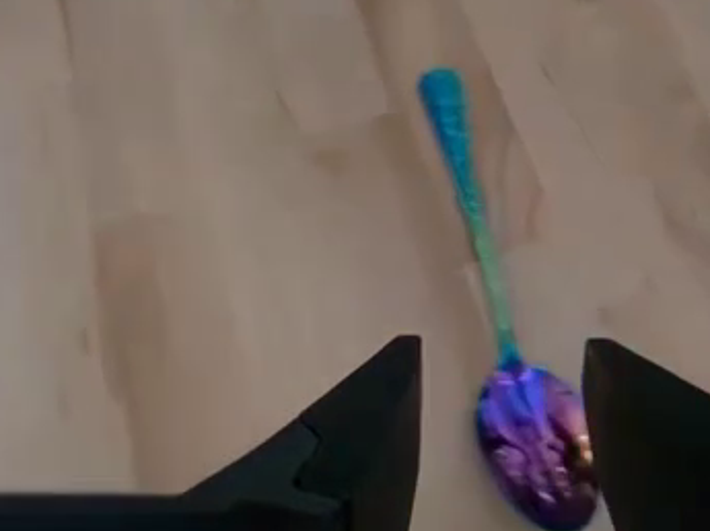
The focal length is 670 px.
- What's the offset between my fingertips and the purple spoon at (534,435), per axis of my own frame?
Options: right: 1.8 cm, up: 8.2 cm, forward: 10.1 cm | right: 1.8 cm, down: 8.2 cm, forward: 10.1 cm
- right: 1.8 cm, down: 8.2 cm, forward: 10.1 cm
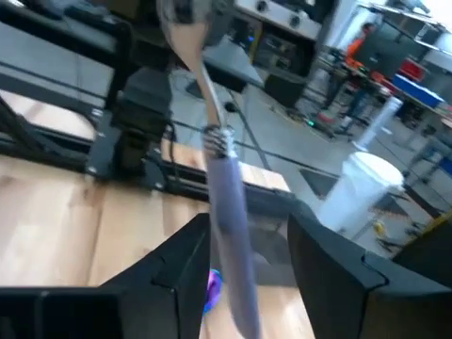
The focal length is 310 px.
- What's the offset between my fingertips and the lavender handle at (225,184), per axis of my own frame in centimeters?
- left: 1.0 cm, up: 1.1 cm, forward: 0.9 cm
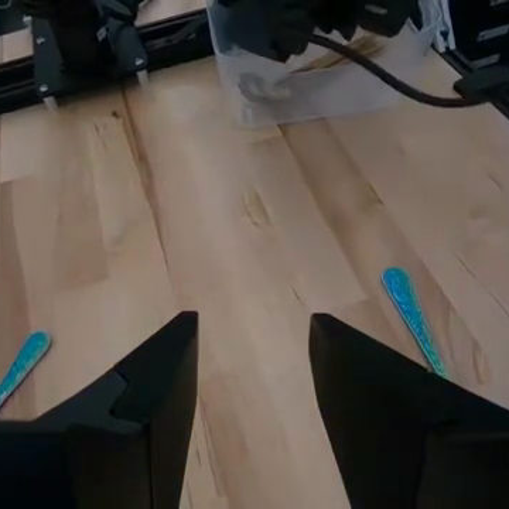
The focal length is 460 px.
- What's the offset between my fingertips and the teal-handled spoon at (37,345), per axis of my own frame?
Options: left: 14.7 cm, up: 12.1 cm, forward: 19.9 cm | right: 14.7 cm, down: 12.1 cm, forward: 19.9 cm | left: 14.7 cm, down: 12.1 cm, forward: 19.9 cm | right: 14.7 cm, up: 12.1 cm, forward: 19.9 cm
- left: 14.7 cm, down: 12.1 cm, forward: 19.9 cm
